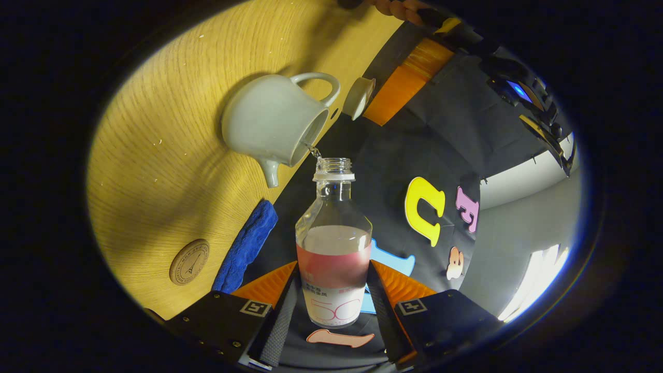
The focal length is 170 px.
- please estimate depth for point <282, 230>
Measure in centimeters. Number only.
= 48.8
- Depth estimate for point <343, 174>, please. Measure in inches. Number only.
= 4.1
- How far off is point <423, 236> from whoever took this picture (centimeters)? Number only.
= 63.3
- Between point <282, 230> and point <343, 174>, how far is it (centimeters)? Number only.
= 44.4
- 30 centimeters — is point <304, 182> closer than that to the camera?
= Nope.
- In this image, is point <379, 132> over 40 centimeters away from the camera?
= Yep.
